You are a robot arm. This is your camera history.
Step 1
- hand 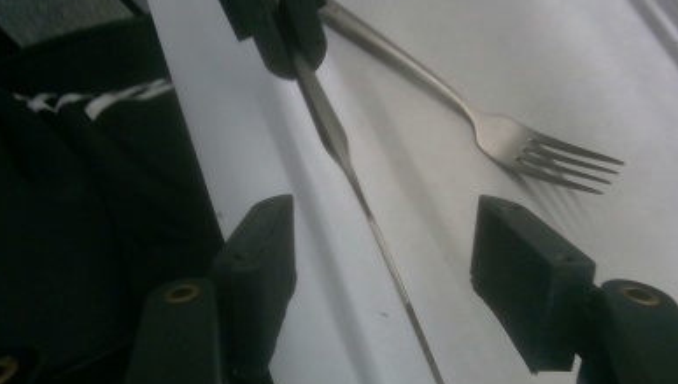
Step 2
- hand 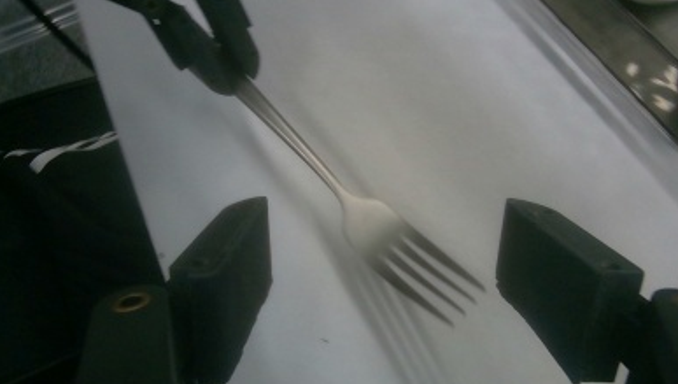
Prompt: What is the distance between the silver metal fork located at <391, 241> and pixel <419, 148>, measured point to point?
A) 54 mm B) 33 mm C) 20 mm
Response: A) 54 mm

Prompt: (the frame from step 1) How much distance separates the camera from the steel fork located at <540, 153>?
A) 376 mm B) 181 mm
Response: B) 181 mm

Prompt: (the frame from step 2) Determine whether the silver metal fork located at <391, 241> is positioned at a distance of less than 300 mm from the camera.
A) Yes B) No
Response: A) Yes

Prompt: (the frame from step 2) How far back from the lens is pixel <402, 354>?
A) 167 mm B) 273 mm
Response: A) 167 mm

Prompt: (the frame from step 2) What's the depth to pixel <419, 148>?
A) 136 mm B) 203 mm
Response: B) 203 mm

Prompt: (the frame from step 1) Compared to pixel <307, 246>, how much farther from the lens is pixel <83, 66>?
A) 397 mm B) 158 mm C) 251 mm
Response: B) 158 mm

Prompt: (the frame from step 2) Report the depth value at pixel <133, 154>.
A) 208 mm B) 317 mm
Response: A) 208 mm

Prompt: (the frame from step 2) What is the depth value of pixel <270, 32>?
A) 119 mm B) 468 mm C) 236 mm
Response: C) 236 mm

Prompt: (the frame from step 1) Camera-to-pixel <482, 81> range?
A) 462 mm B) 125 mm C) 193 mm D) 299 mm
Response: C) 193 mm

